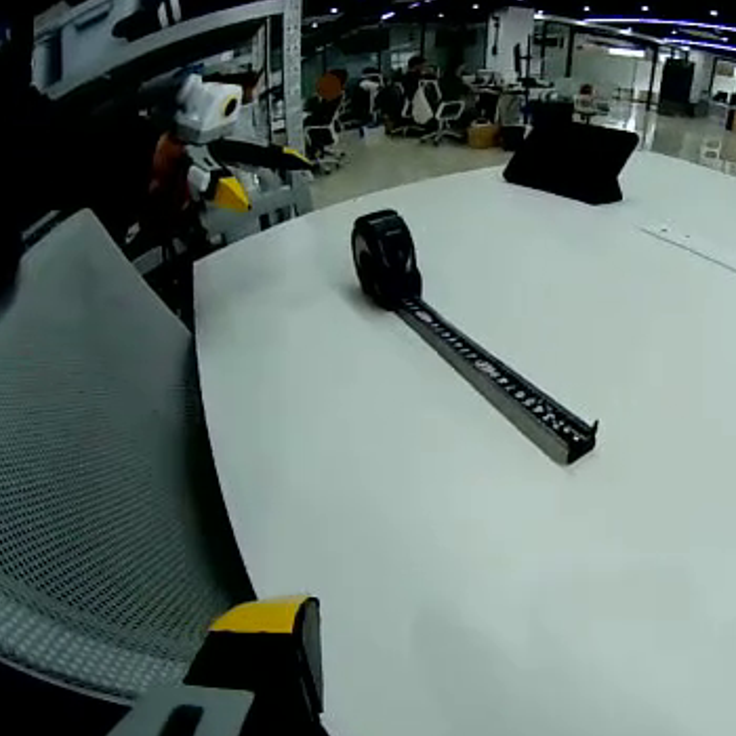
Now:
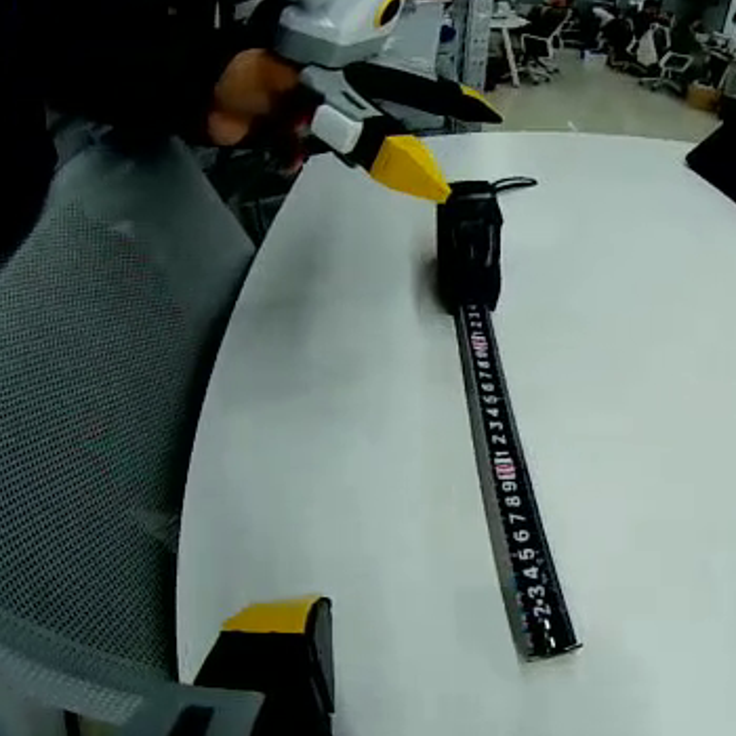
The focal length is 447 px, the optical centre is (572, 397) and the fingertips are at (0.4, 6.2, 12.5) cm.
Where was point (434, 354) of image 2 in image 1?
[393, 337]
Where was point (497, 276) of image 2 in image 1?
[417, 276]
